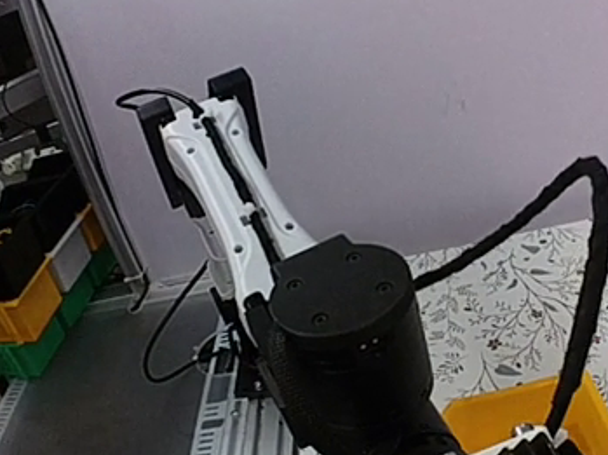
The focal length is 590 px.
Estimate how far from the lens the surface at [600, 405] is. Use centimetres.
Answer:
48.0
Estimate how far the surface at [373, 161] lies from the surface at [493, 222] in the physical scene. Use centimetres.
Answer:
23.0
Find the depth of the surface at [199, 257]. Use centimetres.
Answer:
101.1
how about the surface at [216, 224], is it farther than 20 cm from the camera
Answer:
Yes
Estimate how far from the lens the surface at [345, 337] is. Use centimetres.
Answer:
20.7
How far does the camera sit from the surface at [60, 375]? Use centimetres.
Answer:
87.3
